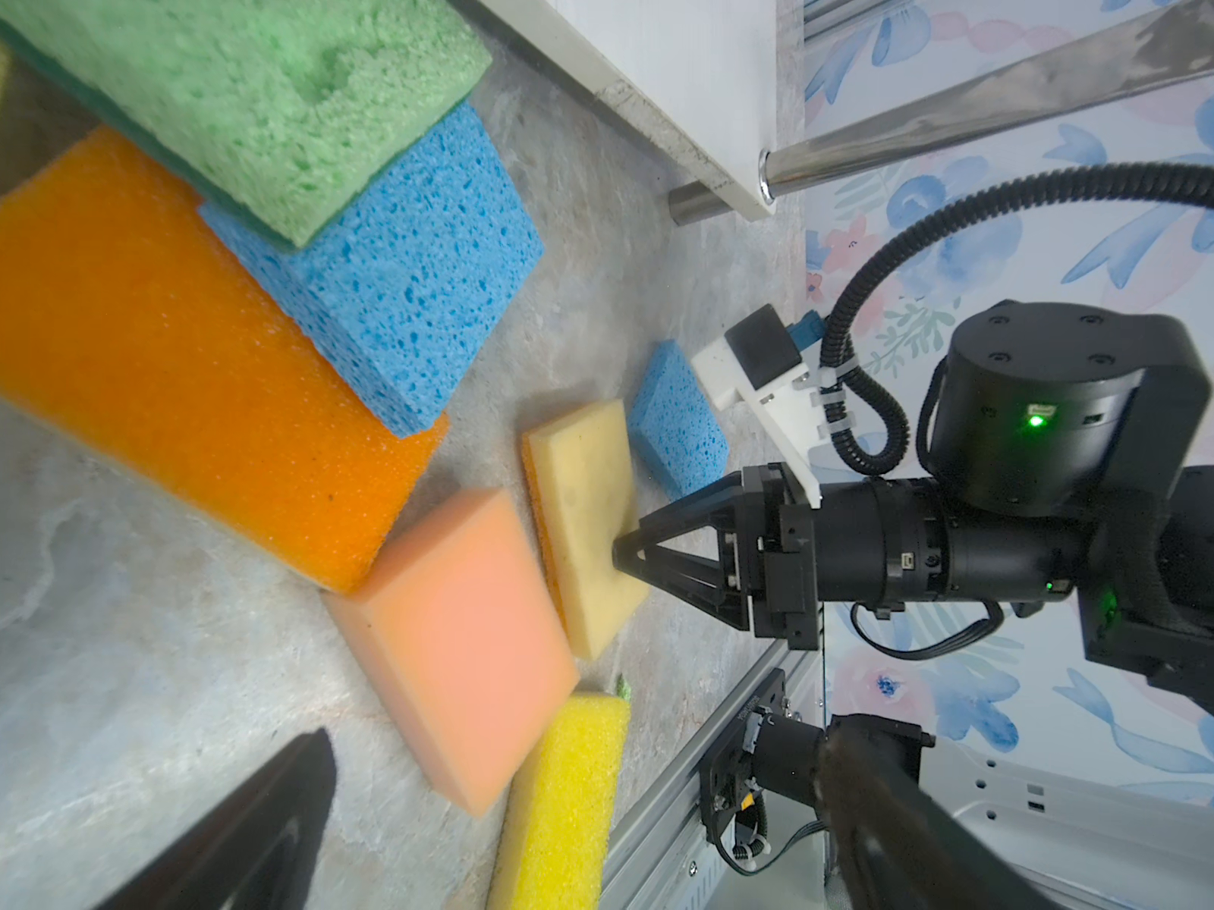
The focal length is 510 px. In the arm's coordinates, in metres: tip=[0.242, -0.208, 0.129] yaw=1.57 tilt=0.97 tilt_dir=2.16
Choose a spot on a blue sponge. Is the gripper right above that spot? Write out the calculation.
Blue sponge: pixel (398, 292)
Going straight down, the gripper lands at: (292, 636)
Offset right in the image ≈ 0.016 m
Offset up in the image ≈ 0.104 m
Image right, in the arm's axes = (cos(yaw), sin(yaw)) = (cos(1.57), sin(1.57)) = (0.001, 1.000)
Image up, in the arm's axes = (-sin(yaw), cos(yaw)) = (-1.000, 0.001)
Move = offset right * image right + offset up * image up = 0.016 * (0.001, 1.000) + 0.104 * (-1.000, 0.001) = (-0.104, 0.016) m
New position = tip + move = (0.242, -0.208) + (-0.104, 0.016) = (0.138, -0.192) m
Distance to move = sqrt((-0.104)^2 + 0.016^2) = 0.105 m
Lined up (within 0.02 m)? 0.105 >= 0.02, so no
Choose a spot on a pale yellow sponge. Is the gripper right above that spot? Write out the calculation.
Pale yellow sponge: pixel (565, 785)
Going straight down, the gripper lands at: (292, 636)
Offset right in the image ≈ 0.122 m
Offset up in the image ≈ -0.095 m
Image right, in the arm's axes = (cos(yaw), sin(yaw)) = (cos(1.57), sin(1.57)) = (0.001, 1.000)
Image up, in the arm's axes = (-sin(yaw), cos(yaw)) = (-1.000, 0.001)
Move = offset right * image right + offset up * image up = 0.122 * (0.001, 1.000) + (-0.095) * (-1.000, 0.001) = (0.095, 0.122) m
New position = tip + move = (0.242, -0.208) + (0.095, 0.122) = (0.337, -0.086) m
Distance to move = sqrt(0.095^2 + 0.122^2) = 0.155 m
Lined up (within 0.02 m)? 0.155 >= 0.02, so no
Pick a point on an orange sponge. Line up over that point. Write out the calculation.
Orange sponge: pixel (89, 305)
Going straight down, the gripper lands at: (292, 636)
Offset right in the image ≈ -0.053 m
Offset up in the image ≈ 0.087 m
Image right, in the arm's axes = (cos(yaw), sin(yaw)) = (cos(1.57), sin(1.57)) = (0.001, 1.000)
Image up, in the arm's axes = (-sin(yaw), cos(yaw)) = (-1.000, 0.001)
Move = offset right * image right + offset up * image up = -0.053 * (0.001, 1.000) + 0.087 * (-1.000, 0.001) = (-0.087, -0.053) m
New position = tip + move = (0.242, -0.208) + (-0.087, -0.053) = (0.155, -0.261) m
Distance to move = sqrt((-0.087)^2 + (-0.053)^2) = 0.102 m
Lined up before the move (within 0.02 m)? 0.102 >= 0.02, so no
